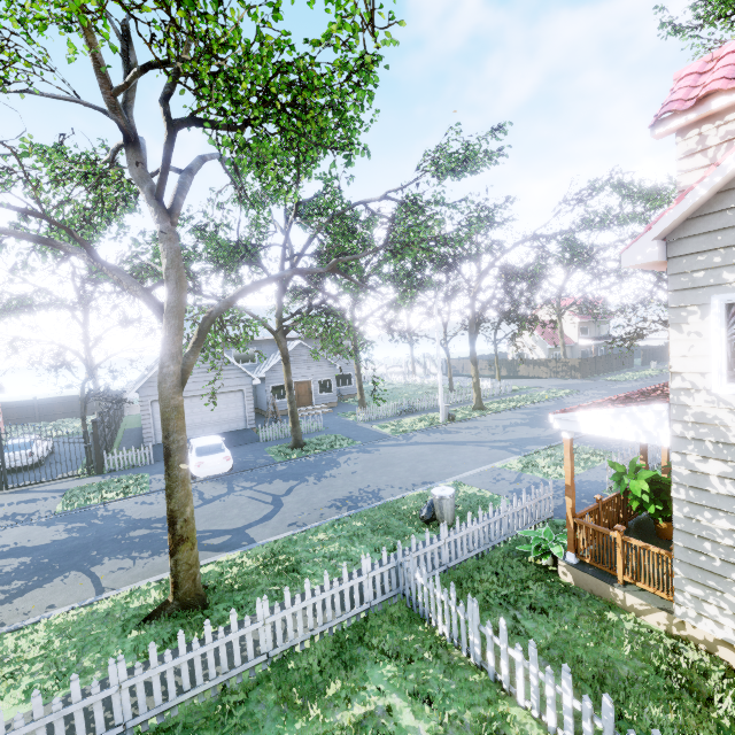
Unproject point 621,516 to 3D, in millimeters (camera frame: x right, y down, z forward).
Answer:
(5986, 3500, 8648)

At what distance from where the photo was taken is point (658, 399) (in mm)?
6332

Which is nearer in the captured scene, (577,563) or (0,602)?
(577,563)

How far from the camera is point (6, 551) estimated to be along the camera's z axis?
11.0 m

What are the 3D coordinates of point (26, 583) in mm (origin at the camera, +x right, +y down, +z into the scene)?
(-8571, 5449, 9250)

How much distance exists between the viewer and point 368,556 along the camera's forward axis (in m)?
7.12

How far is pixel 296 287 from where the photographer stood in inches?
840

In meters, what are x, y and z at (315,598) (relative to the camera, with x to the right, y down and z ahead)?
(-0.93, 4.12, 6.55)

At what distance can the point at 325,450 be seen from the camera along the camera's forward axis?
19109mm

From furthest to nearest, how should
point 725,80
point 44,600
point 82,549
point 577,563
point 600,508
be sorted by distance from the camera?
point 82,549, point 44,600, point 600,508, point 577,563, point 725,80

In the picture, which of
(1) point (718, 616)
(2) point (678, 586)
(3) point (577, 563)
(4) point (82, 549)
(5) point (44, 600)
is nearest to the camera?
(1) point (718, 616)

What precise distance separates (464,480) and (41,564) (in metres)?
13.2

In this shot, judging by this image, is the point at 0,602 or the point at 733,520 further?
the point at 0,602

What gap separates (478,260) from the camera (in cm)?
2608

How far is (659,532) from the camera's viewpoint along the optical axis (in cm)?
815

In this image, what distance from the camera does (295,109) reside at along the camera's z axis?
7.91m

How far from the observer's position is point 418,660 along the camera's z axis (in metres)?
5.97

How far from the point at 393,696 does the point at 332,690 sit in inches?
36.1

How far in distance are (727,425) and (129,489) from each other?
18738 mm

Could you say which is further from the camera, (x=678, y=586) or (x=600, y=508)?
(x=600, y=508)

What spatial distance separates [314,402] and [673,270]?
88.1 ft

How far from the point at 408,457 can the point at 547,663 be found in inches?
448

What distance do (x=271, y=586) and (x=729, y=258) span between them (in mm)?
10149
